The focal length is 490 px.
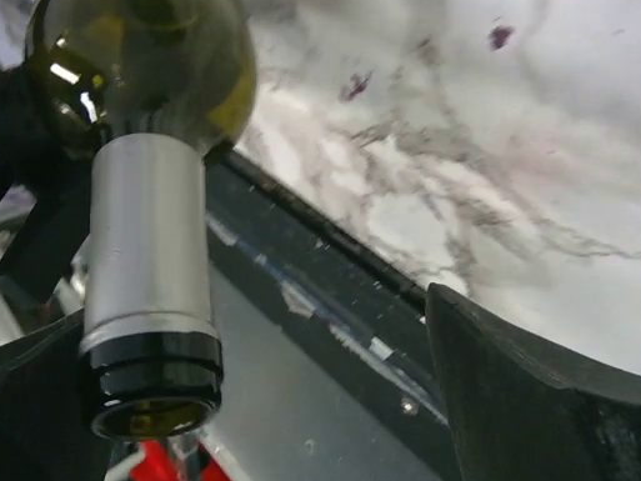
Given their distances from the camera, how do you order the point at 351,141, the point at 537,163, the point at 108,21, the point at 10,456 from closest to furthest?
the point at 10,456 < the point at 108,21 < the point at 537,163 < the point at 351,141

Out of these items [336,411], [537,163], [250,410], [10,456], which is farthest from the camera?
[250,410]

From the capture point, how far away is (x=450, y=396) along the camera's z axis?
0.123m

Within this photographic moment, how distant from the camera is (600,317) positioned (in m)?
0.210

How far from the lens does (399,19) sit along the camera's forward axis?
0.217 metres

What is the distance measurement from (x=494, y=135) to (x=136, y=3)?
14.9 cm

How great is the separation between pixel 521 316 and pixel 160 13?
0.204m

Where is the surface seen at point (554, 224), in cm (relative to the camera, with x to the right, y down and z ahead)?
(9.8, -0.7, 20.7)

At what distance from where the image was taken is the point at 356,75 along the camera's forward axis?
0.249 meters

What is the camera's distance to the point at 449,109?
0.220 metres

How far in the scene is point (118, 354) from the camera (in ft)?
0.293

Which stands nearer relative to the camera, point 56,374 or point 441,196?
point 56,374

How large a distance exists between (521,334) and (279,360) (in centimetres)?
37.7

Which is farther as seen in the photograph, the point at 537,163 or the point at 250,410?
the point at 250,410

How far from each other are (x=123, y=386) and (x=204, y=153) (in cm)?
7.2

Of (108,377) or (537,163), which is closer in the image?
(108,377)

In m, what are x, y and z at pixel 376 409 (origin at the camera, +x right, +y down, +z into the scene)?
(0.042, 0.125, 0.368)

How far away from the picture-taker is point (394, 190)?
265 mm

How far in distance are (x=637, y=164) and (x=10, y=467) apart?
0.199 m

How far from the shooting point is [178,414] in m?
0.099

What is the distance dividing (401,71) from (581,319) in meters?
0.137

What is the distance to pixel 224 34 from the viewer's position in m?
0.143

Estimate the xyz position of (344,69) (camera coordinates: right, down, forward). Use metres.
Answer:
(0.012, -0.089, 0.253)
